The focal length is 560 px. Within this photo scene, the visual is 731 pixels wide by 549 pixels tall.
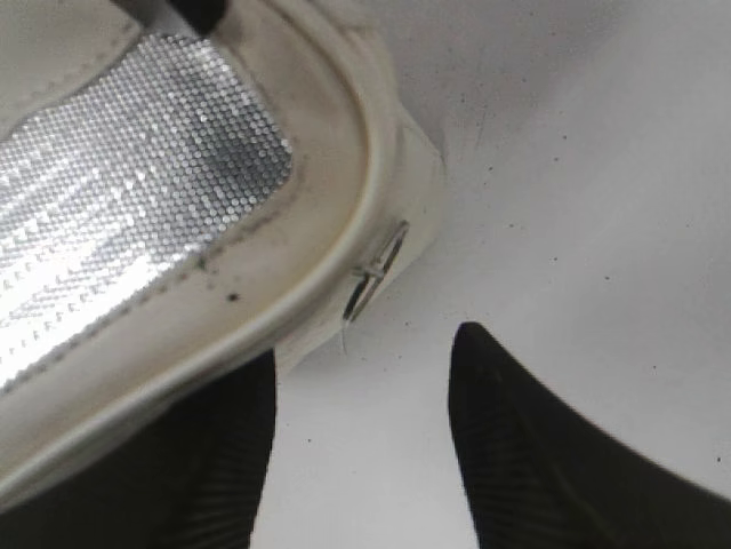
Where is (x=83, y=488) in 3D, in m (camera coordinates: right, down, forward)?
(-0.033, 0.027, 0.066)

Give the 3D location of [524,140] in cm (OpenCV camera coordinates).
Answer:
(5.9, -4.2, 21.0)

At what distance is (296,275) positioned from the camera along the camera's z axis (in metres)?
0.08

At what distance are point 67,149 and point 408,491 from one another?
0.17 m

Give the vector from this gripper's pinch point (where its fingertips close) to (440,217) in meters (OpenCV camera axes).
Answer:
(0.029, -0.039, 0.094)

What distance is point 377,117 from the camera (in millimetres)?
79

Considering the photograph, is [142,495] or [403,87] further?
[403,87]

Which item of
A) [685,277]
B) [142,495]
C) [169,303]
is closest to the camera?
[142,495]

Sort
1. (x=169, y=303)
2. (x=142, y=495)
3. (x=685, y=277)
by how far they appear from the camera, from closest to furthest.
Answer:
(x=142, y=495)
(x=169, y=303)
(x=685, y=277)

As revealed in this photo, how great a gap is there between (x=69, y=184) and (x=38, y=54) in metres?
0.03

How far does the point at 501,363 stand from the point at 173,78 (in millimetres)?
73

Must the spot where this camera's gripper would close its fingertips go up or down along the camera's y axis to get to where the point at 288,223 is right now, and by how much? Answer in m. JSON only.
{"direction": "up", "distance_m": 0.030}

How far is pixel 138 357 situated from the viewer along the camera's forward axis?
8.7 cm

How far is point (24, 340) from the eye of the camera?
0.09 meters

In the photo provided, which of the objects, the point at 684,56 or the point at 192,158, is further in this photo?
the point at 684,56

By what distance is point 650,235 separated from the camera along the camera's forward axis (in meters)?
0.20

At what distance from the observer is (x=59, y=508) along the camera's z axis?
62mm

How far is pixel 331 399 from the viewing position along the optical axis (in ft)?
0.72

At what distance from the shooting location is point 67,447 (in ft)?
0.29

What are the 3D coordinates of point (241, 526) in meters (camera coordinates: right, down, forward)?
(-0.021, 0.046, 0.095)

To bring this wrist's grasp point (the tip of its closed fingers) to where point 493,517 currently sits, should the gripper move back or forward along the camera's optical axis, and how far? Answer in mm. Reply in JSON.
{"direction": "back", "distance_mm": 31}

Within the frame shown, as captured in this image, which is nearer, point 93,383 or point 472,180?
point 93,383

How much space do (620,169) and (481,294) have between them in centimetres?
6.7

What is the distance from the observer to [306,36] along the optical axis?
81 mm

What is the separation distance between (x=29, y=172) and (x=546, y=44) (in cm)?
17.9

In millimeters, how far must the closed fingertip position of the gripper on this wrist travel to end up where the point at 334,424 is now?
109

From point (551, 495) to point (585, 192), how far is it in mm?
162
